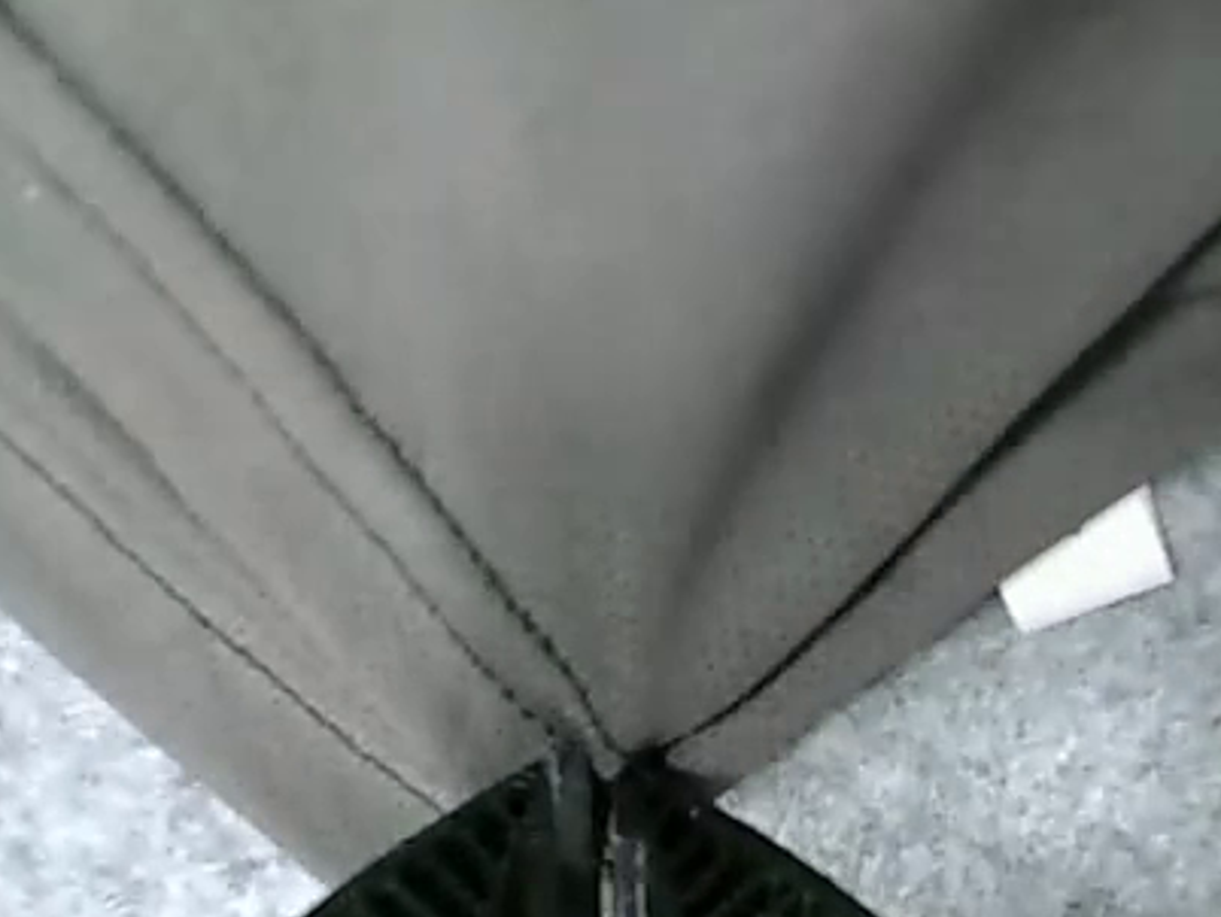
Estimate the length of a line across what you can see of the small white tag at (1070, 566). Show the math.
Physical size: about 1.5 cm
Edge pixels: (999, 593), (1161, 533)
Apparent size = sqrt((1161 - 999)^2 + (593 - 533)^2) = 173 px
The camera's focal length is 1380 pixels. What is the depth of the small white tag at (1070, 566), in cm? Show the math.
Distance = focal length * physical size / apparent size = 1380 * 1.5 / 173 = 12.0 cm
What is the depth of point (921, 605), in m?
0.14
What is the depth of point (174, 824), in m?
0.13
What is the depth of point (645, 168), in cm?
12.4
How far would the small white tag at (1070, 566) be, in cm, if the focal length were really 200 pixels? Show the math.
Distance = focal length * physical size / apparent size = 200 * 1.5 / 173 = 1.7 cm
